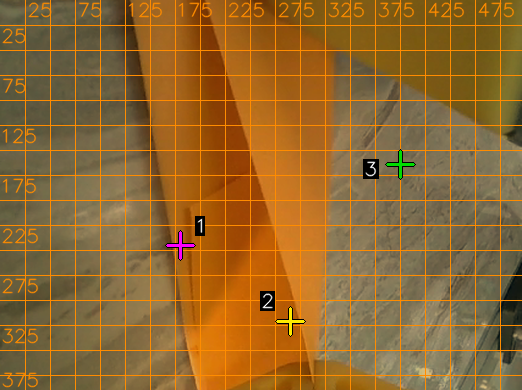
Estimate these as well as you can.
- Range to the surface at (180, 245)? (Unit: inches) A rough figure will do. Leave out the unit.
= 3
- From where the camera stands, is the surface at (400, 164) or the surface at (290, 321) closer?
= surface at (290, 321)
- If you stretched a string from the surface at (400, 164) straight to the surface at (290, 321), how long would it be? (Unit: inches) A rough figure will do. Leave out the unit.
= 3
